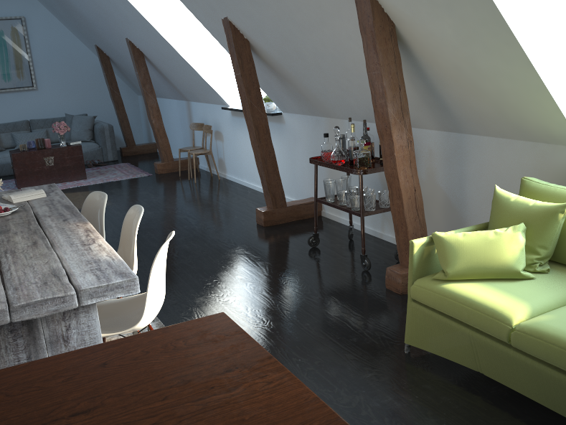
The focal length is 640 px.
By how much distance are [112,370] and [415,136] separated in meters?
3.63

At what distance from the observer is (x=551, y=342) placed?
2.44 m

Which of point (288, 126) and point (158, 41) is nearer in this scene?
point (288, 126)

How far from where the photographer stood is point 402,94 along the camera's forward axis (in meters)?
3.77

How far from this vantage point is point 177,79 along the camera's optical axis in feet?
28.0

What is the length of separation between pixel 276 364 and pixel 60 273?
56.4 inches

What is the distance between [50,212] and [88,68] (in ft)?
27.6

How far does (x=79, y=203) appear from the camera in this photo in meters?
7.52

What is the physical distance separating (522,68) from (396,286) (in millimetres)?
1565

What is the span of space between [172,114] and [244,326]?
6809mm

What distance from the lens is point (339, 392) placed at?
2972 millimetres

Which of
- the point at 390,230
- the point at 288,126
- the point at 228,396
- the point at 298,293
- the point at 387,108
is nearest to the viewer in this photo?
the point at 228,396

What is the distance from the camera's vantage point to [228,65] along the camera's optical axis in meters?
7.69

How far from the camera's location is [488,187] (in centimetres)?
406

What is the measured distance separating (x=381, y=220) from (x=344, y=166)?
30.7 inches

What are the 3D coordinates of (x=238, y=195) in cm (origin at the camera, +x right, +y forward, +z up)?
(-51, 729, 19)

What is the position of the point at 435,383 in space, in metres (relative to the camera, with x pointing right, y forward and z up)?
(0.72, 2.98, -0.81)

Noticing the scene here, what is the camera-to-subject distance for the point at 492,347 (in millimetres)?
2733

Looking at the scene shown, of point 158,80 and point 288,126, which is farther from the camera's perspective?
point 158,80

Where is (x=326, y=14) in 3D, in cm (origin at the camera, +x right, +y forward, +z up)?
(28, 413, 127)

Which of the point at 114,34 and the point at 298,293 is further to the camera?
the point at 114,34

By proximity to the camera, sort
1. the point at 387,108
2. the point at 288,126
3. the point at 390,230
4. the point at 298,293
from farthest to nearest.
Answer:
the point at 288,126 → the point at 390,230 → the point at 298,293 → the point at 387,108

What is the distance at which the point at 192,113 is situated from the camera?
9.14 meters
